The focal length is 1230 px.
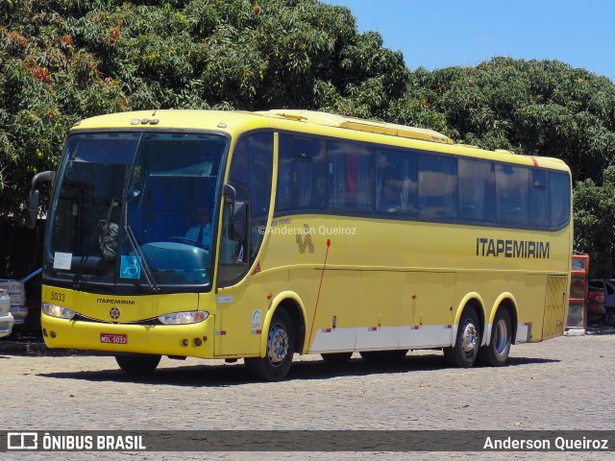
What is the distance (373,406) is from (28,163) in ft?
33.9

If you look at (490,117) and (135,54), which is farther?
(490,117)

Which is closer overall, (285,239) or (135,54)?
(285,239)

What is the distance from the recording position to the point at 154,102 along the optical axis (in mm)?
25078

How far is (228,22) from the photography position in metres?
28.8

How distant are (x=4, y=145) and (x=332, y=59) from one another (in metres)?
11.6

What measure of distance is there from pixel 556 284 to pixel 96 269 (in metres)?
12.1

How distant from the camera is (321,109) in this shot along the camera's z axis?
93.2 ft

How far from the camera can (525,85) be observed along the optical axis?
40750 millimetres

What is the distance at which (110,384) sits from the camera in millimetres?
15500

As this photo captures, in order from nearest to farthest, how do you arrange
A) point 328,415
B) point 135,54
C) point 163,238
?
point 328,415
point 163,238
point 135,54

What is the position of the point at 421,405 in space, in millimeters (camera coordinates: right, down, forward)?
(1325, 2040, 14305)

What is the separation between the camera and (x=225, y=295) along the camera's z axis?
15773 millimetres

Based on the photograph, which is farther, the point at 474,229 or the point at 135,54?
the point at 135,54

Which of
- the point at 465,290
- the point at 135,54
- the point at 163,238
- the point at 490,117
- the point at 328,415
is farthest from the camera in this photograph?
the point at 490,117

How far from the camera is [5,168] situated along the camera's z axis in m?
21.8

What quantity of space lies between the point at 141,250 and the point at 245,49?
12.0 meters

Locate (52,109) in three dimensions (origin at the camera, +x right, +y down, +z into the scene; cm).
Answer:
(-461, -220, 2223)

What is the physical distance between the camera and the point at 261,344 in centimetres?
1641

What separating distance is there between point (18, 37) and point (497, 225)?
9.72 m

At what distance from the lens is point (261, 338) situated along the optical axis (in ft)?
53.9

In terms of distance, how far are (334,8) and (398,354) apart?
1086cm

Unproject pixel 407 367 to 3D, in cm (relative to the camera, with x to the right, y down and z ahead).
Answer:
(180, 246, 2205)
